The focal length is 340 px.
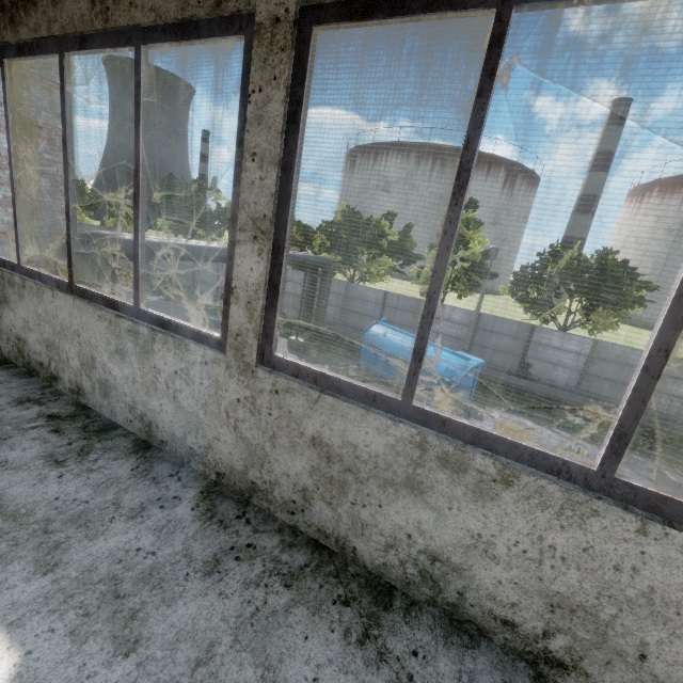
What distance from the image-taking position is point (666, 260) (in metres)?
68.9

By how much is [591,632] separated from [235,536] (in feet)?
5.00

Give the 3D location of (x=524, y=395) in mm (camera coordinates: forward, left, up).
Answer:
(18719, -10032, -2954)

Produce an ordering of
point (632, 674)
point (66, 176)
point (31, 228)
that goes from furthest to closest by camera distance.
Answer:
point (31, 228) → point (66, 176) → point (632, 674)

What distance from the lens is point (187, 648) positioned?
48.6 inches

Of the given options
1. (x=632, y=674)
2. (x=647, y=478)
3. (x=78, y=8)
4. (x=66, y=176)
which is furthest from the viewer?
(x=647, y=478)

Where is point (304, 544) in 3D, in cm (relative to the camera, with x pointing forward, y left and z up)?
(173, 19, -103)

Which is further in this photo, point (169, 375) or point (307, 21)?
point (169, 375)

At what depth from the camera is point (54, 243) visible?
9.00 metres

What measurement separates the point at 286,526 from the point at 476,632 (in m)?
0.98

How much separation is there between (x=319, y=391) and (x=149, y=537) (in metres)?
1.07

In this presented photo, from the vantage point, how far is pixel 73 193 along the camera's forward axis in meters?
2.27

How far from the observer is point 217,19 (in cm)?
153

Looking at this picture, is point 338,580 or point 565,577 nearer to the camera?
point 565,577

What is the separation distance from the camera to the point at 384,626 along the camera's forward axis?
4.67 feet

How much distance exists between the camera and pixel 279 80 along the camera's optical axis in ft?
4.67

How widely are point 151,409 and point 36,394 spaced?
1134mm

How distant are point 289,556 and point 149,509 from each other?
0.77 meters

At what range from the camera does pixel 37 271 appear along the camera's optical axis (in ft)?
8.48

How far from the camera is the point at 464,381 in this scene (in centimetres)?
1259

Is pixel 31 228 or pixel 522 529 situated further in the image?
pixel 31 228

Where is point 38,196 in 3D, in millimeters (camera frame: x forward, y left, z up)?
(8445, 7482, 3576)

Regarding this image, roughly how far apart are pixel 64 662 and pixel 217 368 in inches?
47.4
